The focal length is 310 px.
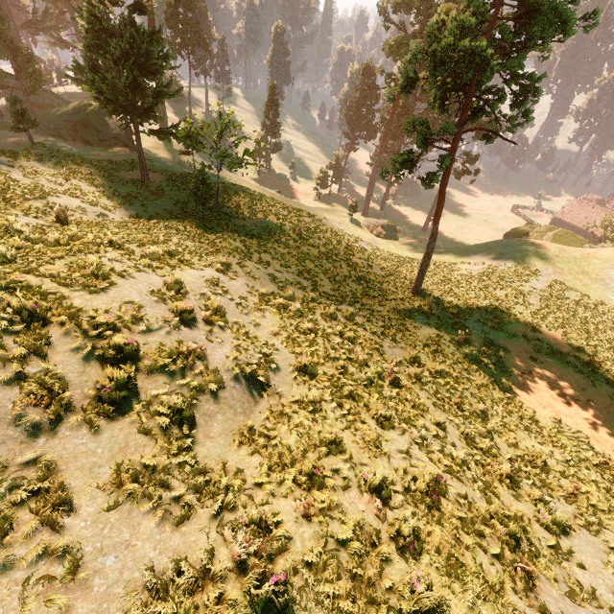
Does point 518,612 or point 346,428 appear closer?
point 518,612

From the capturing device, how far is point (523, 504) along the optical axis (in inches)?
321

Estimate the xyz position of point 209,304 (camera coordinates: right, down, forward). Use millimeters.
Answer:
(-3063, -75, 9656)

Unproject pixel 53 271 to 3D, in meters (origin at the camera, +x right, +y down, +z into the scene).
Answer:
(-6.12, -0.84, 7.40)

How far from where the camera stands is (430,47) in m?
14.5

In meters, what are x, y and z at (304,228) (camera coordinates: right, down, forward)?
(-0.23, -7.59, 29.80)

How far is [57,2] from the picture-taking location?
182 feet

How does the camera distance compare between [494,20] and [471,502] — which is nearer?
[471,502]

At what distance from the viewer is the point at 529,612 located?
4801 mm

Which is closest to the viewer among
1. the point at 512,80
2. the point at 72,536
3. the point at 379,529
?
the point at 72,536

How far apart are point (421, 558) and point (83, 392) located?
21.1 ft

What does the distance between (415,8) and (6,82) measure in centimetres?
5455

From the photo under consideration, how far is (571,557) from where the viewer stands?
22.6 feet

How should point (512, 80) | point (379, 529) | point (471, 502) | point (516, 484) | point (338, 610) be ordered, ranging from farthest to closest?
point (512, 80) → point (516, 484) → point (471, 502) → point (379, 529) → point (338, 610)

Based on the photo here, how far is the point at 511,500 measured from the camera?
320 inches

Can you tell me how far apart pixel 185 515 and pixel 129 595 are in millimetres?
1056

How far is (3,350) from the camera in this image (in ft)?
16.7

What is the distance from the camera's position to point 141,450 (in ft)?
17.0

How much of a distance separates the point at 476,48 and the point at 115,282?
18.0m

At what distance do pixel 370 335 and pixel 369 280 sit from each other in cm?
1115

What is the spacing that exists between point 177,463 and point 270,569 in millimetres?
2225

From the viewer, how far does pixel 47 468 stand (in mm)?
4305

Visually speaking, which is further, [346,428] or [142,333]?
[346,428]
